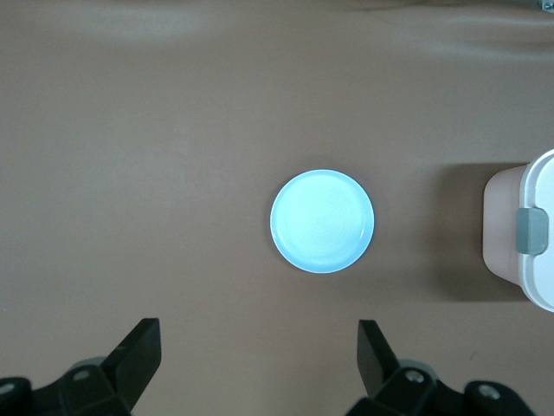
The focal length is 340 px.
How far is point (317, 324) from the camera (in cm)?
62.6
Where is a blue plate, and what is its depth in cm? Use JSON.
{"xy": [322, 221], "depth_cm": 61.4}
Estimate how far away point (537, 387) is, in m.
0.63
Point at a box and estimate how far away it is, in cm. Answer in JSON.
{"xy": [528, 234], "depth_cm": 46.4}
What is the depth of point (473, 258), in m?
0.62
